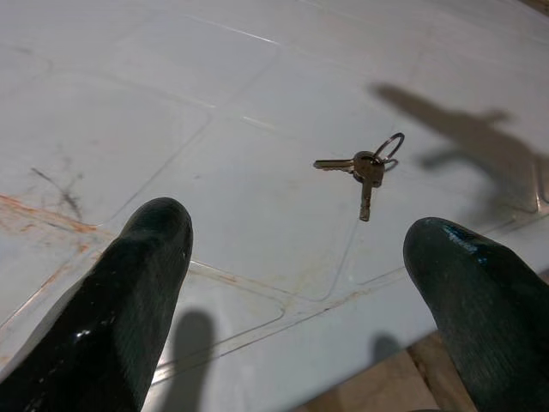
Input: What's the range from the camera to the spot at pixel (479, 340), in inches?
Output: It's about 2.8 inches away.
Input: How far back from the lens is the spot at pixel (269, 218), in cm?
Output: Its depth is about 18.2 centimetres.
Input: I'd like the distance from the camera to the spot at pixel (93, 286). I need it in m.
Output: 0.062 metres or so.
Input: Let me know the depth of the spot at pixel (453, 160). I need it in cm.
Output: 23.9 centimetres, roughly.
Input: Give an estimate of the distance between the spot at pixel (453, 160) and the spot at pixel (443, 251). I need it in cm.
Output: My estimate is 18.0 centimetres.
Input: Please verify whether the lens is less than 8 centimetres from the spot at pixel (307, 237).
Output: Nope
